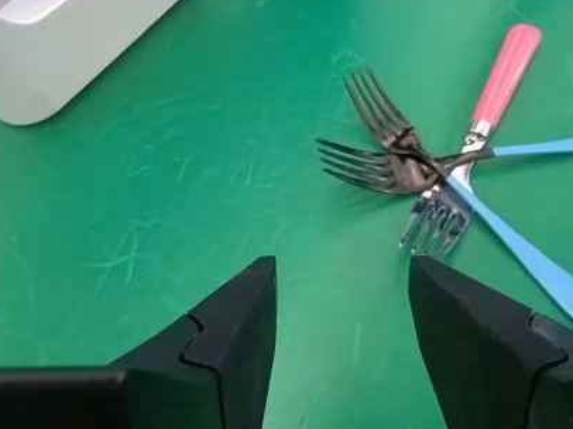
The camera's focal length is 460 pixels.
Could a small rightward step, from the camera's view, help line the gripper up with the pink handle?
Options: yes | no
yes
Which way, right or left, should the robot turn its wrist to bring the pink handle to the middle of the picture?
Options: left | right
right
